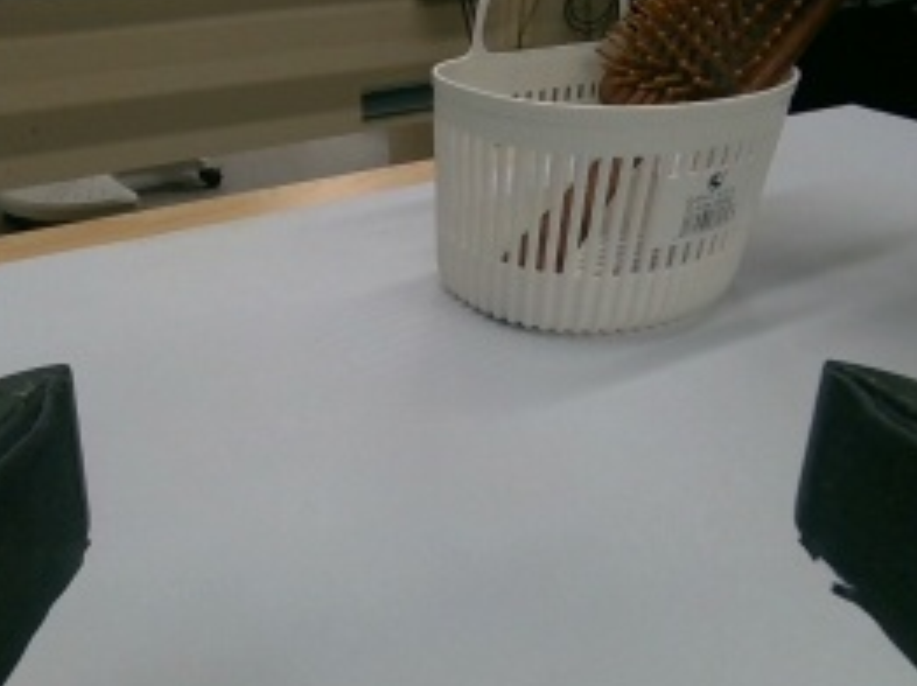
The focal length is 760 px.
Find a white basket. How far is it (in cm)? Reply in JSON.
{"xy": [614, 190], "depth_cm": 28.8}
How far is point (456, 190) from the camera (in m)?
0.326
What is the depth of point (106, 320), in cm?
35.2
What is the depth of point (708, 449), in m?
0.264
